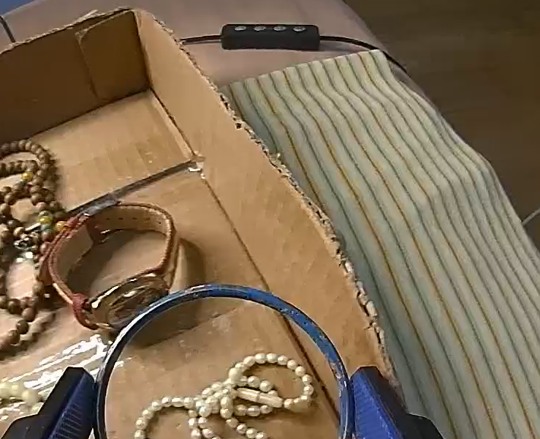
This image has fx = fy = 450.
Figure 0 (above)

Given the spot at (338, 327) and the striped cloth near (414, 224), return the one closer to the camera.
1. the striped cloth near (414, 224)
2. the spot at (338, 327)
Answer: 2.
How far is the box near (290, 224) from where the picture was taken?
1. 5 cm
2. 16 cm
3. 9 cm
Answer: 2.
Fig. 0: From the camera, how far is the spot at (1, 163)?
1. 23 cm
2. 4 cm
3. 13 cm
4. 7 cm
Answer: 1.
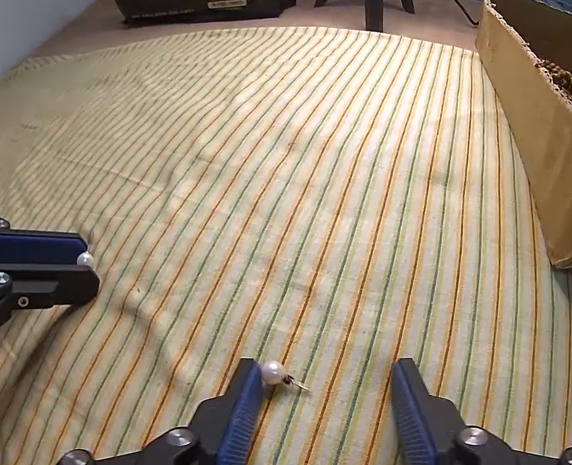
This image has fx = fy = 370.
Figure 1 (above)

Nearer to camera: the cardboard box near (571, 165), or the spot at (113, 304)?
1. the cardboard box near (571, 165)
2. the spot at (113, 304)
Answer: 1.
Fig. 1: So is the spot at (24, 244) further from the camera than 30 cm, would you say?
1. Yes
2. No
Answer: 2.
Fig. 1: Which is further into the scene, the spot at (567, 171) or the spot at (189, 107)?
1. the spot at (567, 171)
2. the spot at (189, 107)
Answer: 2.
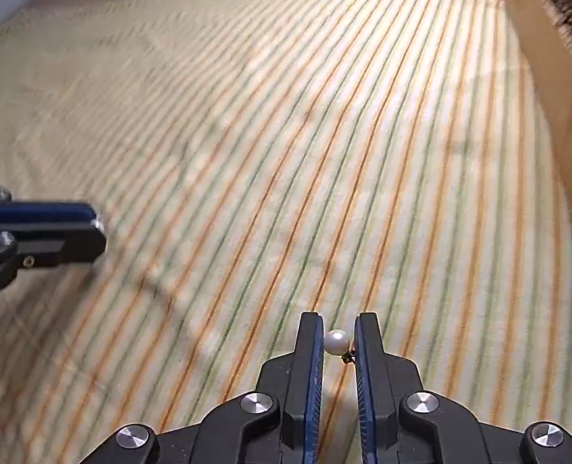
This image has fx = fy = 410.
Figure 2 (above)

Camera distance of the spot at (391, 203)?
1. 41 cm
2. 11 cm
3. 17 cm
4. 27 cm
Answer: 3.
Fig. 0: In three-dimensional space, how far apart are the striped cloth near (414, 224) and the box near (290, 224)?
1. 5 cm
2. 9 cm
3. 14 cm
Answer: 2.
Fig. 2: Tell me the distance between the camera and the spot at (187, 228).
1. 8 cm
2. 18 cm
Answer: 2.
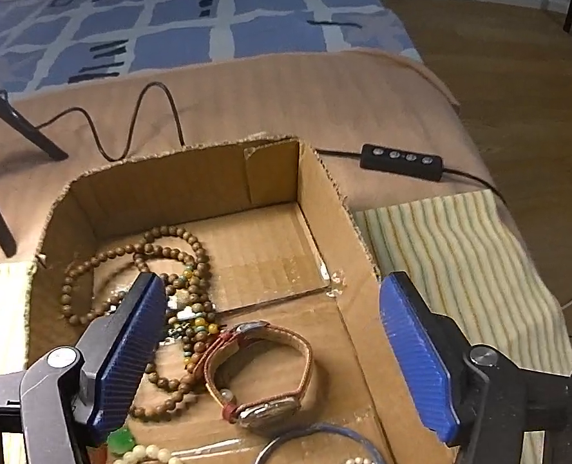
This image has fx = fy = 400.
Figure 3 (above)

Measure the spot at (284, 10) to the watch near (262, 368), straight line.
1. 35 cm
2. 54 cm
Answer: 2.
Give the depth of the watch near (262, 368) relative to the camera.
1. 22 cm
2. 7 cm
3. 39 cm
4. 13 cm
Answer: 1.
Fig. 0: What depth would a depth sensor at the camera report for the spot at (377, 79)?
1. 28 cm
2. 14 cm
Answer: 1.
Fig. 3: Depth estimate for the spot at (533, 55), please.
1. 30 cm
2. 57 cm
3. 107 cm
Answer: 3.
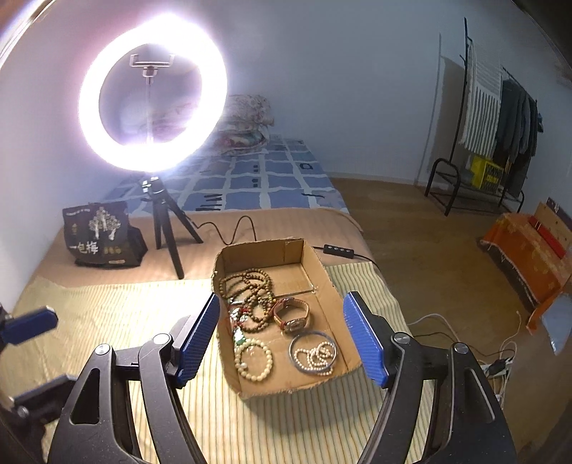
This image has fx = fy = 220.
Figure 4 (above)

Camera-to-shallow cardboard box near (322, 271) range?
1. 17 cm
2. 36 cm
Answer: 2.
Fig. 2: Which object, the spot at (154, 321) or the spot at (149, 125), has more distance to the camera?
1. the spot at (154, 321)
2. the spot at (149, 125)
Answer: 2.
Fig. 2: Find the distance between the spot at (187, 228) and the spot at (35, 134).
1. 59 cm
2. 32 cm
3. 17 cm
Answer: 3.
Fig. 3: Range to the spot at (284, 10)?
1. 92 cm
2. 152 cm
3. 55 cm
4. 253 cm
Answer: 3.
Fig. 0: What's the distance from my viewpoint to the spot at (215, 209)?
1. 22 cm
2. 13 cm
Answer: 1.
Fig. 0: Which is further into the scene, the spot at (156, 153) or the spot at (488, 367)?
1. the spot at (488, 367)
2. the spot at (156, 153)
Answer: 2.
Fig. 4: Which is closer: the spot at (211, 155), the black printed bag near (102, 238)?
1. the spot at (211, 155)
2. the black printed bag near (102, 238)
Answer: 2.
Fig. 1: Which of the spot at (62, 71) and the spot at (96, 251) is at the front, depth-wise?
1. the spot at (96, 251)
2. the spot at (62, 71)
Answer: 1.
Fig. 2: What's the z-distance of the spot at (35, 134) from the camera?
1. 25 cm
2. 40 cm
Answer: 1.
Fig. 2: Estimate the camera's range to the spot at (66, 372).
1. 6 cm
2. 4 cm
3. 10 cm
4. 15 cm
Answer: 4.
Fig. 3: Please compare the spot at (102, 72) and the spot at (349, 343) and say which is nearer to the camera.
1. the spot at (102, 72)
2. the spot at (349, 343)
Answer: 2.
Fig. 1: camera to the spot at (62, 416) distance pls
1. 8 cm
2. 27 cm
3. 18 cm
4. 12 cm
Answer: 4.
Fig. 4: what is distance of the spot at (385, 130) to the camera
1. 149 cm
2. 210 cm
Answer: 1.
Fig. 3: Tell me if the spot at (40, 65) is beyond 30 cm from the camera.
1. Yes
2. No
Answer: 1.
